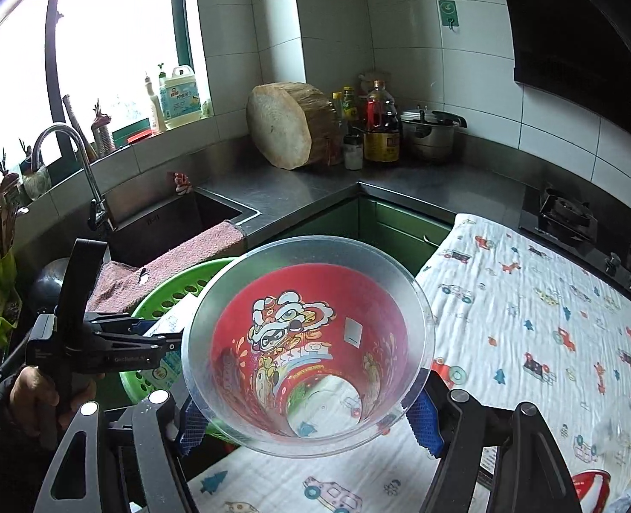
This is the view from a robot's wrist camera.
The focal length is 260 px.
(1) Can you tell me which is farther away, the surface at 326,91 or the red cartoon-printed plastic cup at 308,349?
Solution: surface at 326,91
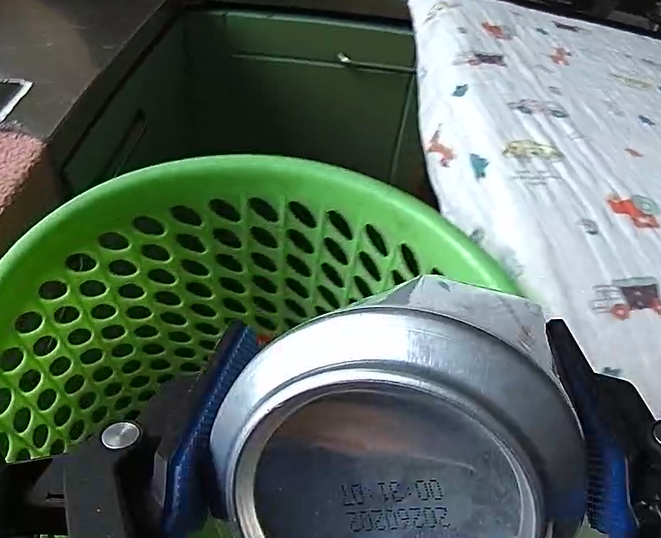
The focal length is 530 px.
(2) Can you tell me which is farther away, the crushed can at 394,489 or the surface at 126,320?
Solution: surface at 126,320
